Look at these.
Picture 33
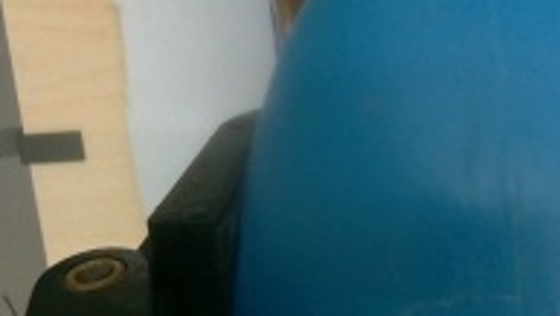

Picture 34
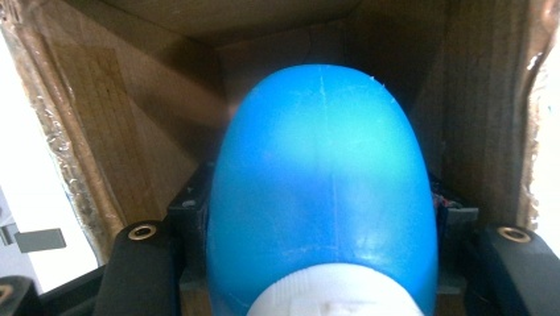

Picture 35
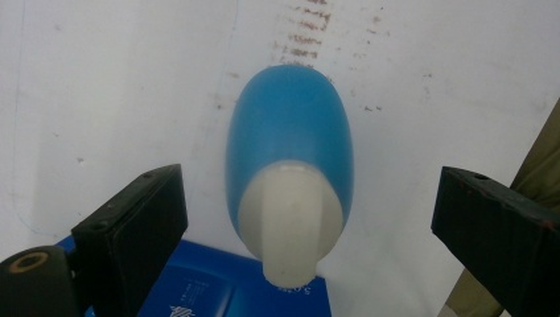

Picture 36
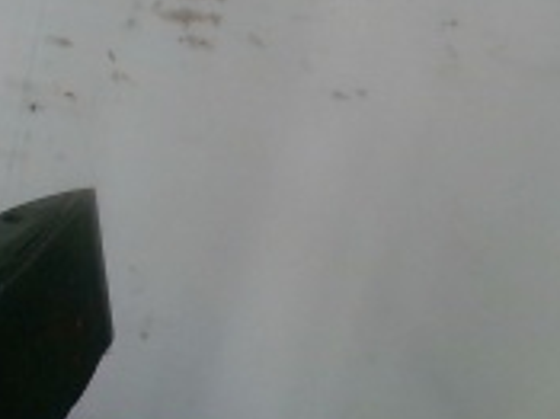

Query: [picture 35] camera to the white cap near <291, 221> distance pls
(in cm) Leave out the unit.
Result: 8.2
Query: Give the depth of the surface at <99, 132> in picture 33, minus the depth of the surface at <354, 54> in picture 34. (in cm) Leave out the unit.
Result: 27.7
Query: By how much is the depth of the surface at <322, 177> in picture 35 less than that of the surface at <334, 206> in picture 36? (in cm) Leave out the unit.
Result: 23.5
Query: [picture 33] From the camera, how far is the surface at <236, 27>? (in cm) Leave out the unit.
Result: 41.3
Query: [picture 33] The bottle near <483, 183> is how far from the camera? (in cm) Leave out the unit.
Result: 6.4
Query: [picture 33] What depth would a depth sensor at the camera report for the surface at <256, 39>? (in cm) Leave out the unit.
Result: 41.2
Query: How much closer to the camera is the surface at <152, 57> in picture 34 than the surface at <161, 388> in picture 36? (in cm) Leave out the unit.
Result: 23.6
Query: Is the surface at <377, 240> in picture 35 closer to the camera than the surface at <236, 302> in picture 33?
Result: No
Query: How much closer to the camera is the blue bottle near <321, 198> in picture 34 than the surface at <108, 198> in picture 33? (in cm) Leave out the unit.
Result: 40.4
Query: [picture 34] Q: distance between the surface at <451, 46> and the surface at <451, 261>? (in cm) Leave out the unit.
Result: 6.3
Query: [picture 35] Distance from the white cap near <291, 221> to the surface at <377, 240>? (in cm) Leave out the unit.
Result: 25.0
